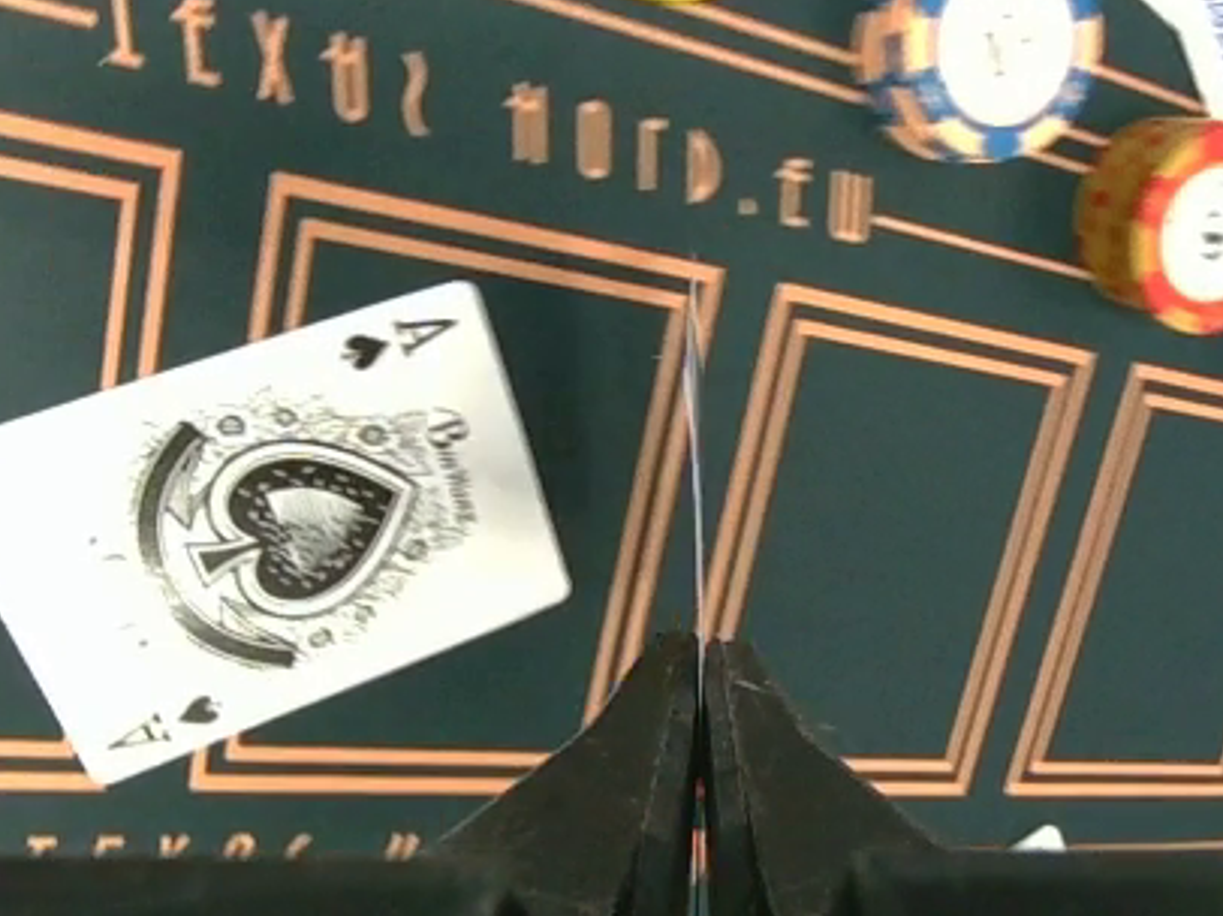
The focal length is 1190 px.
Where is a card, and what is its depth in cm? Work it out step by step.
Pixel: (209, 543)
Opposite edges: (5, 620), (525, 447)
Size in pixels = sqrt((525 - 5)^2 + (620 - 447)^2) = 548 px
Physical size: about 8.8 cm
Depth = focal length * physical size / size in pixels = 1190 * 8.8 / 548 = 19.1 cm
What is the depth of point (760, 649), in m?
0.247
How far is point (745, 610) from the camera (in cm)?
24.3
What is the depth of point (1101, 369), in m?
0.261
